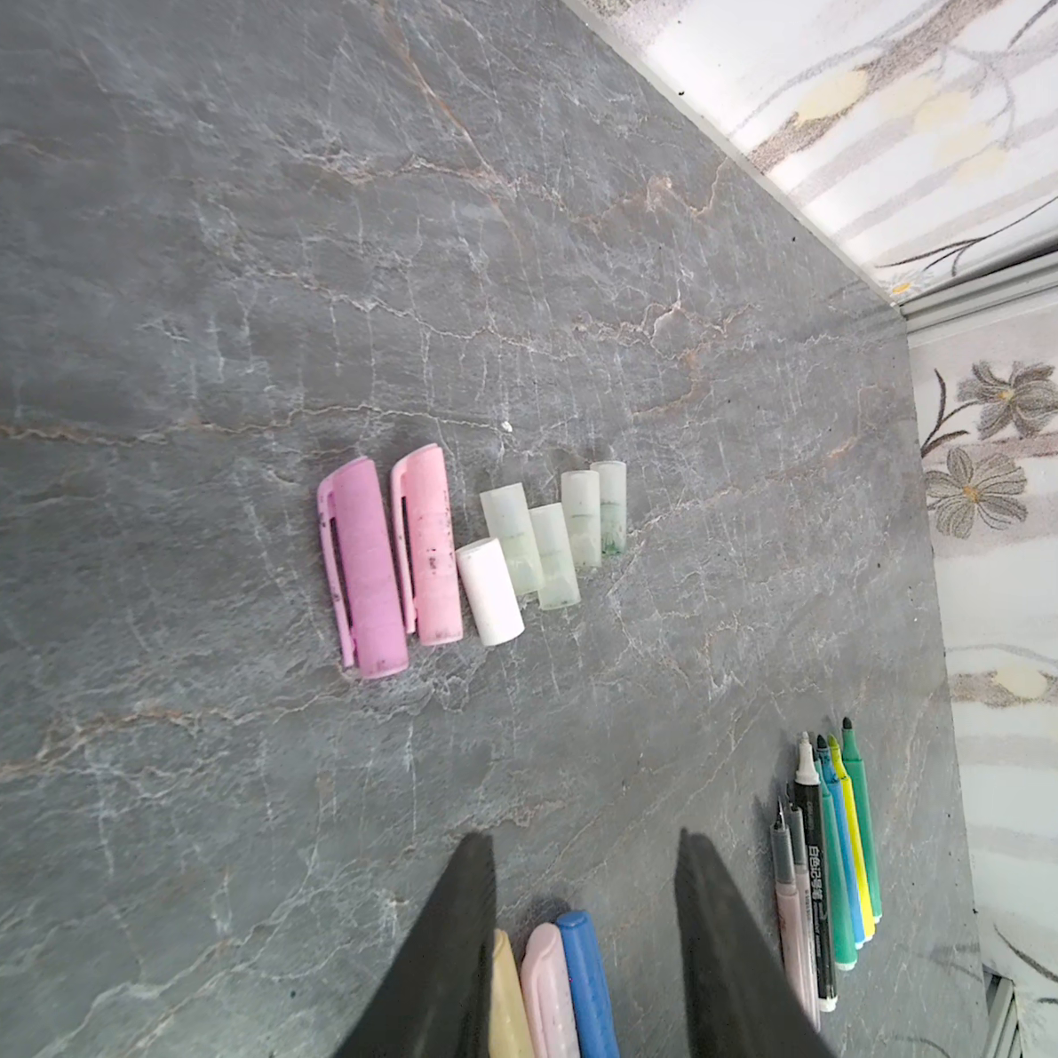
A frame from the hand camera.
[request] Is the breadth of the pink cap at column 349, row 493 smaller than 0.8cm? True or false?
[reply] false
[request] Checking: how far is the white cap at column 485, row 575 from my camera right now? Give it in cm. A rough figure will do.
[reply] The camera is 19cm from the white cap at column 485, row 575.
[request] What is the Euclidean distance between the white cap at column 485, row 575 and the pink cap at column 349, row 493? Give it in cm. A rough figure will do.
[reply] Best guess: 5cm.
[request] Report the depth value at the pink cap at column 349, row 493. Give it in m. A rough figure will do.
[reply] Roughly 0.17m.
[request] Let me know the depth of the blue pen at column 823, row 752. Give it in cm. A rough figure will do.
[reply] Its depth is about 37cm.
